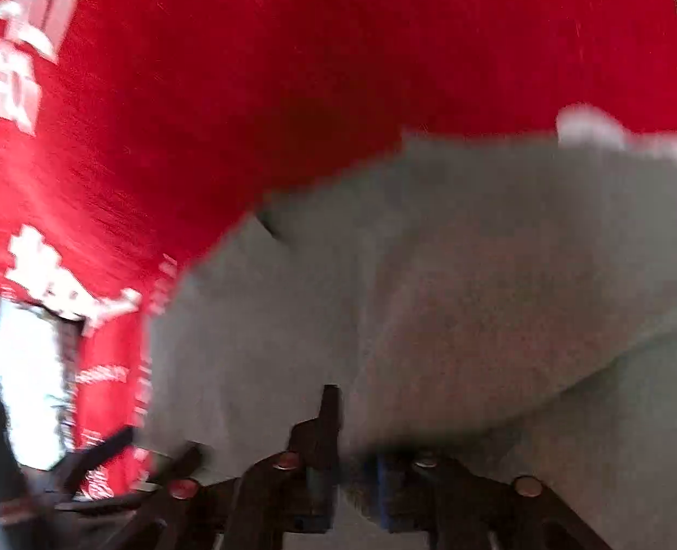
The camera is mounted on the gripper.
**Tell me how far into the scene the point at [189, 467] sits, measured from the camera. Answer in m. Leave out the unit.**
0.147

**Let me know the depth of the point at [78, 416]. Answer in m. Leave out the unit.**
0.435

**does the point at [263, 474] sit closer to the lens than the point at [120, 449] does**
Yes.

